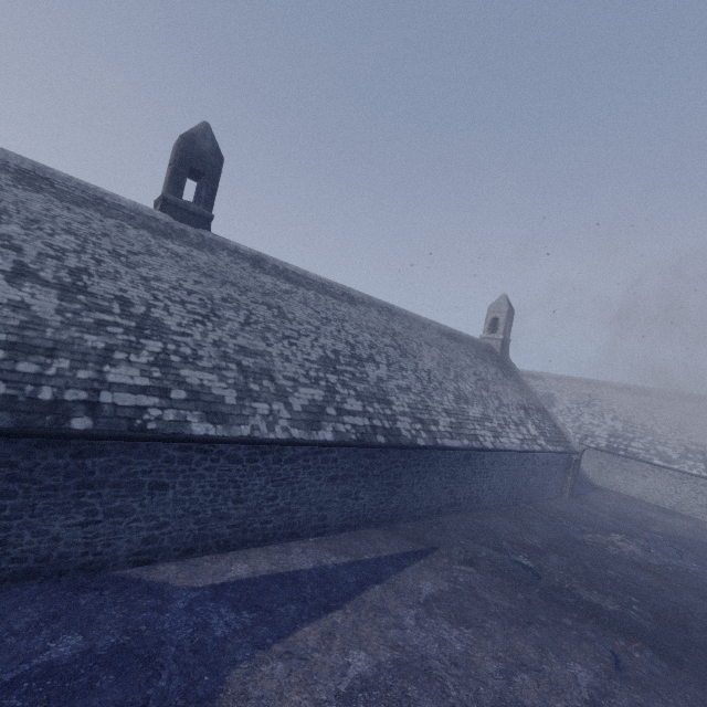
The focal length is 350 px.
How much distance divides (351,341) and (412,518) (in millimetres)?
7211

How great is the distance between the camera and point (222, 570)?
7.98 metres

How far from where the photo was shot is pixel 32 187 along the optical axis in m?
10.1

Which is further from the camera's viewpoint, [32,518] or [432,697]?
[32,518]

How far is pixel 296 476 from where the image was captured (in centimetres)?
976

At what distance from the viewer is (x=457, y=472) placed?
14648 millimetres

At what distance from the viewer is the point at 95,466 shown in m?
6.86

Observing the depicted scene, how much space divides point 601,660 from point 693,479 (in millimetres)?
25020

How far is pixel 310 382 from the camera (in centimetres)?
1142

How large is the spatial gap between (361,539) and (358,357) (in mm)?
6539

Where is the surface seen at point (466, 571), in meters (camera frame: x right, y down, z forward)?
(3.29, 6.34, 10.27)

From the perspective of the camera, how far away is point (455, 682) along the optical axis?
6.30 metres

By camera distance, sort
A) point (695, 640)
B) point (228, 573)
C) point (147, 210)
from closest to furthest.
point (228, 573)
point (695, 640)
point (147, 210)

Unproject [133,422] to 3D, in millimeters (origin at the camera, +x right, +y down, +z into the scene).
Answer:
(-4479, 1403, 7184)

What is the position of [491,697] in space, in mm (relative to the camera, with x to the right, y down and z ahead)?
(2386, 5970, 6133)

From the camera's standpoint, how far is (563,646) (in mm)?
7883

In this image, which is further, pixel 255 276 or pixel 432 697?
pixel 255 276

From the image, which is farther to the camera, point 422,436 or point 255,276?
point 255,276

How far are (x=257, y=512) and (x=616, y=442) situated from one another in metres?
31.2

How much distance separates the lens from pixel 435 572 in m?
9.84

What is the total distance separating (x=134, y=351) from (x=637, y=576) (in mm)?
17695

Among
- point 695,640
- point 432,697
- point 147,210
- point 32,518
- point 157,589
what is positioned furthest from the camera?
point 147,210

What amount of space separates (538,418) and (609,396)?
1678 centimetres
